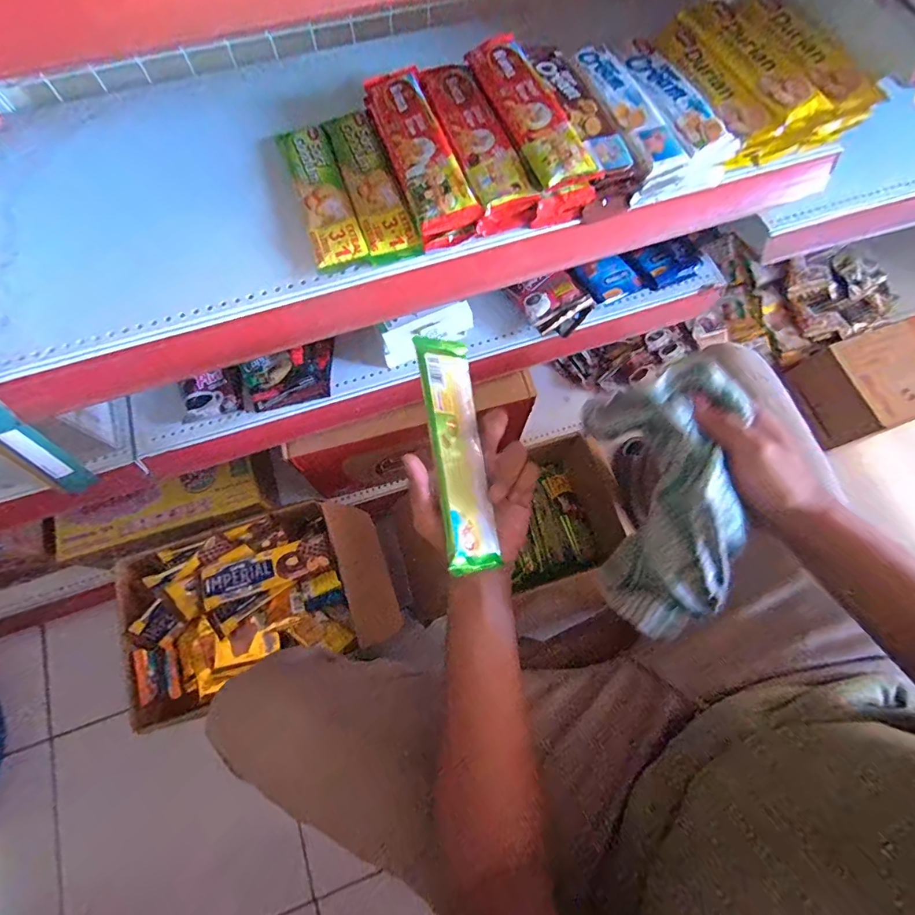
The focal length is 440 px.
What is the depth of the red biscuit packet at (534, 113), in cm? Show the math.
Edge pixels: (487, 41), (576, 185)
Actual size ≈ 16.4 cm
Apparent size = √((576 − 487)² + (185 − 41)²) = 169 px
Distance from the camera = focal length × actual size / apparent size = 440 × 16.4 / 169 = 42.7 cm
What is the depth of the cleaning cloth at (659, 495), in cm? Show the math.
Edge pixels: (667, 365), (697, 622)
Actual size ≈ 19.2 cm
Apparent size = √((697 − 667)² + (622 − 365)²) = 259 px
Distance from the camera = focal length × actual size / apparent size = 440 × 19.2 / 259 = 32.6 cm
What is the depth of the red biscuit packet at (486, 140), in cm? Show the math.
Edge pixels: (452, 65), (515, 229)
Actual size ≈ 17.4 cm
Apparent size = √((515 − 452)² + (229 − 65)²) = 176 px
Distance from the camera = focal length × actual size / apparent size = 440 × 17.4 / 176 = 43.5 cm
